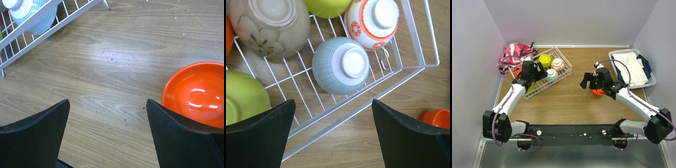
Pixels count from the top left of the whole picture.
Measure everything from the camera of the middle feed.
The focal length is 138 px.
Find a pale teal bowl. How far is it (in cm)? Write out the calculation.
Location: (339, 66)
Edges: (311, 65), (369, 65)
Size in pixels = 369 − 311 = 58 px
True size ≈ 9.7 cm
Depth = focal length × true size ÷ size in pixels = 138 × 9.7 ÷ 58 = 23.1 cm
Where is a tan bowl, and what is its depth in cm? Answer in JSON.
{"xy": [272, 24], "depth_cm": 16.4}
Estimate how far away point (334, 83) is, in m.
0.222
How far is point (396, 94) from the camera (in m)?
0.396
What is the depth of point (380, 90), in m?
0.371
